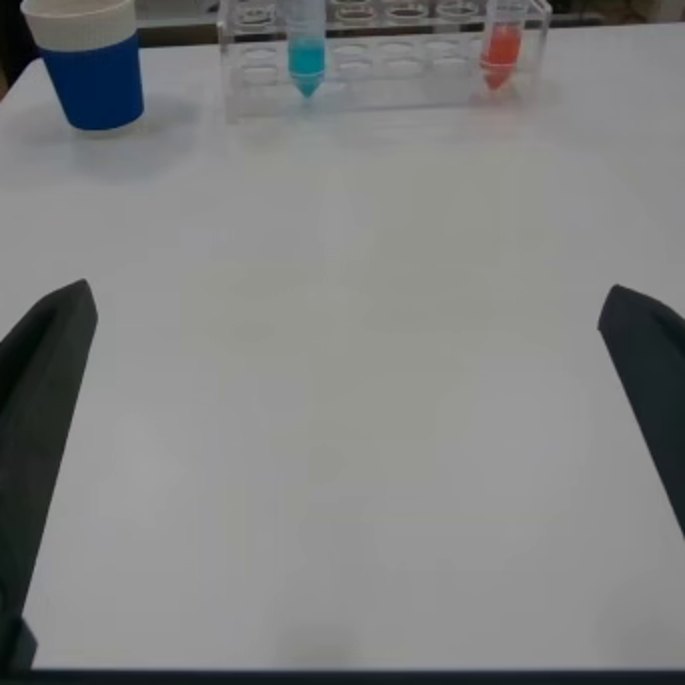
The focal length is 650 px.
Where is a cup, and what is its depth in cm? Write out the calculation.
Pixel: (93, 41)
Endpoints: (45, 60), (136, 53)
Size in pixels = sqrt((136 - 45)^2 + (60 - 53)^2) = 91 px
Real size: about 6.3 cm
Distance = focal length * real size / size in pixels = 650 * 6.3 / 91 = 45.0 cm
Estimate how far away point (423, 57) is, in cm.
51.9
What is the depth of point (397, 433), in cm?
28.1
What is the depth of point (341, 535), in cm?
24.7
